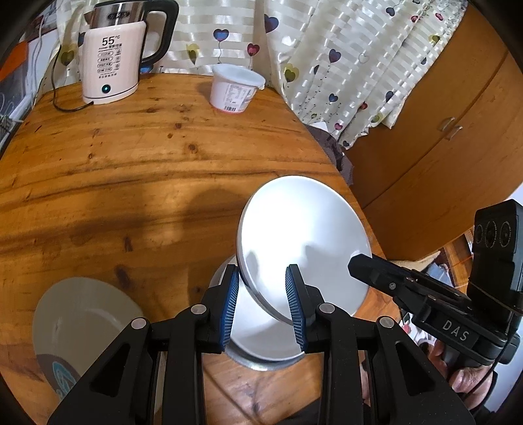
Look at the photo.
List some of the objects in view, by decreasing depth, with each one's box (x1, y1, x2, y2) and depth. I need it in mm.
white plastic tub: [210, 64, 265, 114], 336 mm
white plate: [237, 176, 371, 321], 165 mm

